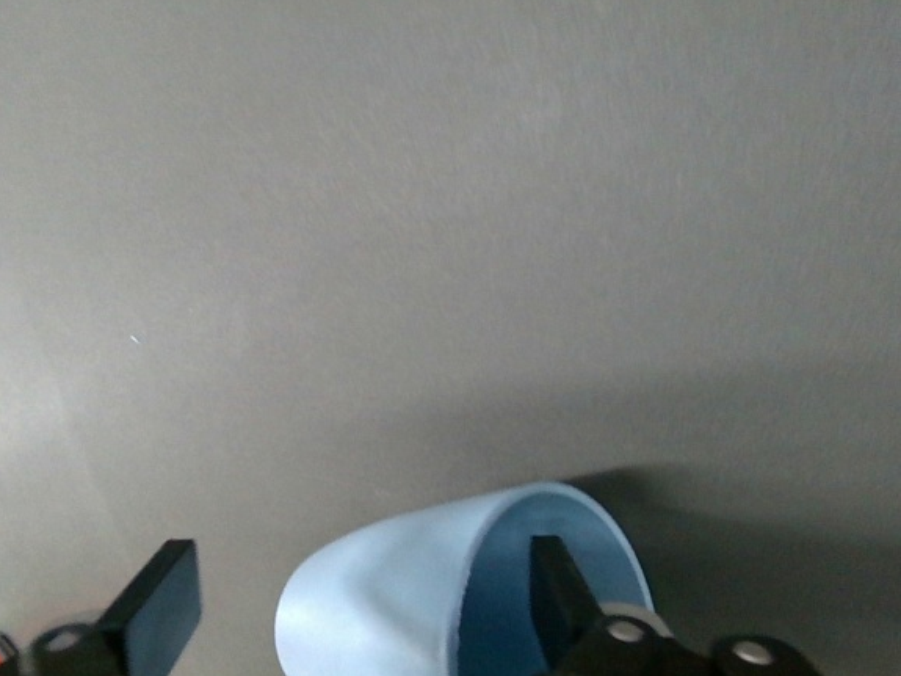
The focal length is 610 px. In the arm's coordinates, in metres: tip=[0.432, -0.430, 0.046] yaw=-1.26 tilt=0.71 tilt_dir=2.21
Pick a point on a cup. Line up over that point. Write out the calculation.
Cup: at (384, 634)
Where the gripper would land: (366, 580)
Gap right in the image ≈ 0.018 m
Gap up in the image ≈ 0.001 m
Image right, in the arm's axes = (cos(yaw), sin(yaw)) = (cos(-1.26), sin(-1.26)) = (0.306, -0.952)
Image up, in the arm's axes = (-sin(yaw), cos(yaw)) = (0.952, 0.306)
Move = gap right × image right + gap up × image up = 0.018 × (0.306, -0.952) + 0.001 × (0.952, 0.306) = (0.006, -0.017) m
New position = tip + move = (0.432, -0.430) + (0.006, -0.017) = (0.438, -0.447) m
Length of the move = √(0.006² + (-0.017)²) = 0.018 m
Lined up already (within 0.02 m)? 0.018 < 0.02, so yes
